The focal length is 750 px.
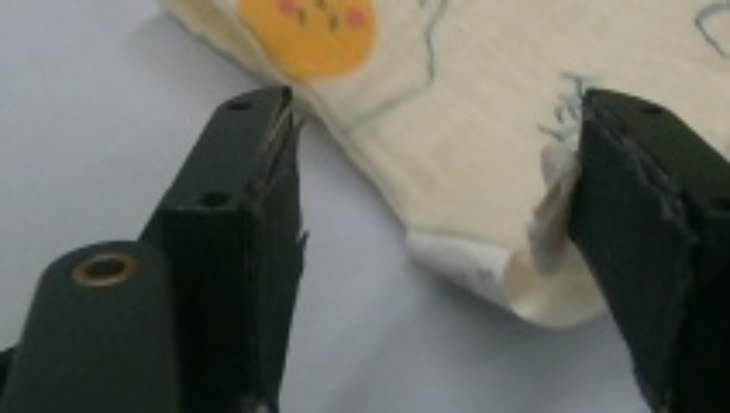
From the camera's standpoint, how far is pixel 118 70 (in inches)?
7.46

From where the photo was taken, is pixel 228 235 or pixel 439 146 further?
pixel 439 146

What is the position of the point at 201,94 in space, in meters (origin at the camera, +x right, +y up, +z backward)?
(-0.040, 0.028, -0.186)

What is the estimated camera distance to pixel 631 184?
0.302ft

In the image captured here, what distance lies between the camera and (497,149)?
0.567ft

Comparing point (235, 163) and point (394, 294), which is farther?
point (394, 294)

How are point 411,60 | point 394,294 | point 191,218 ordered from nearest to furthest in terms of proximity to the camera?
point 191,218, point 394,294, point 411,60

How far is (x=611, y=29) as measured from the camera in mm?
195

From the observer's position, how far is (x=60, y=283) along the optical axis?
0.245 ft

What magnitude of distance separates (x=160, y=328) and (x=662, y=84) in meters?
0.155

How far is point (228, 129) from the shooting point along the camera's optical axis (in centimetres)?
10.0

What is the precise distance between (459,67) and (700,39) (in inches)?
2.59

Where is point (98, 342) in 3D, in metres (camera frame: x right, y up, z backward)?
(-0.023, -0.012, -0.067)

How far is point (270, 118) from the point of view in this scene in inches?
4.05

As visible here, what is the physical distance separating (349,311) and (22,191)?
0.079 metres

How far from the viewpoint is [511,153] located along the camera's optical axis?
172 mm

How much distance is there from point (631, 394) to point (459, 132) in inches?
2.69

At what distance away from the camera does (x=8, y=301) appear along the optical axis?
15.6 centimetres

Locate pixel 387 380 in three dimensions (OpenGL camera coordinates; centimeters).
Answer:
(0.4, -3.4, -14.8)

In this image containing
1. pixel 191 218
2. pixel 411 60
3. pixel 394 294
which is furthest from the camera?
pixel 411 60

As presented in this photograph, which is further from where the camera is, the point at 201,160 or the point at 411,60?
the point at 411,60
